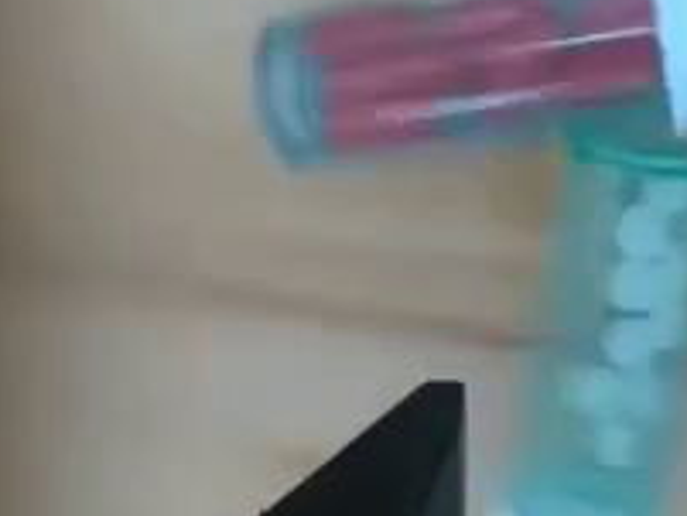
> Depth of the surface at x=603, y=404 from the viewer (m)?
0.143m
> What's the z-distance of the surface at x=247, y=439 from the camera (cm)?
19.0cm
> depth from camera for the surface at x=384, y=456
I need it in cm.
8.7cm
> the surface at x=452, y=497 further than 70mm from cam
yes
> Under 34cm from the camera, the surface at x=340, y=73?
yes
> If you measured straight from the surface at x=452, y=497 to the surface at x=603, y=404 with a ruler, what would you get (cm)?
5.7cm
